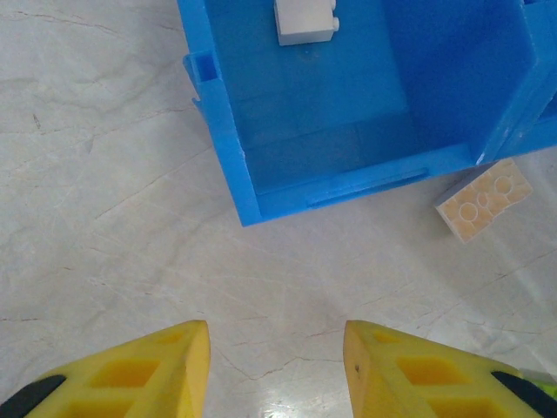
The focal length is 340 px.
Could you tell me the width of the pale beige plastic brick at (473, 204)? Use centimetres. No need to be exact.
That'd be about 3 cm.
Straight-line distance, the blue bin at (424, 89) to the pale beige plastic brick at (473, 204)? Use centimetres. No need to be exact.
About 9 cm.
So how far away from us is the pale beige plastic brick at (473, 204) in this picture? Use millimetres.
234 mm from the camera.
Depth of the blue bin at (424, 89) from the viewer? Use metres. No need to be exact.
Roughly 0.23 m from the viewpoint.
